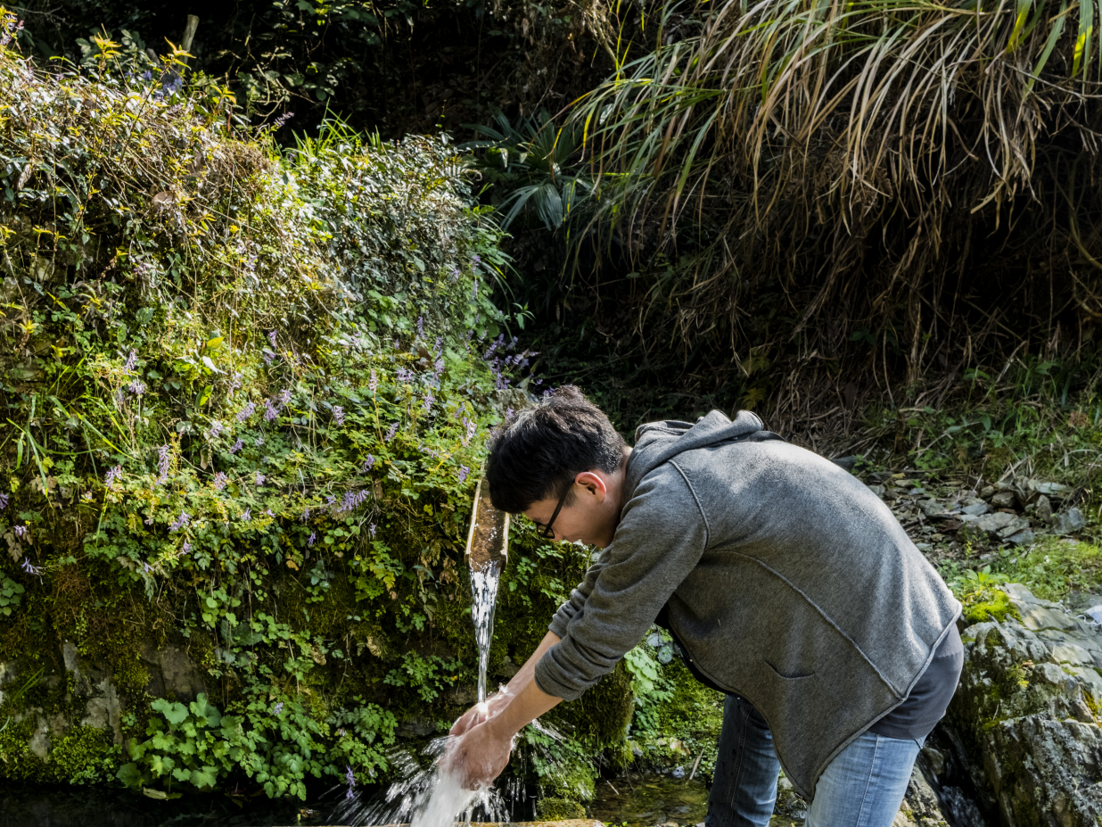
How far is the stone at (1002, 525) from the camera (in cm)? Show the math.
Endpoints: (967, 525), (1029, 525)
Physical size: about 31.3 cm
Size in pixels = 1029 - 967 = 62 px
Focal length: about 890 px
Depth = focal length * physical size / size in pixels = 890 * 31.3 / 62 = 449.3 cm
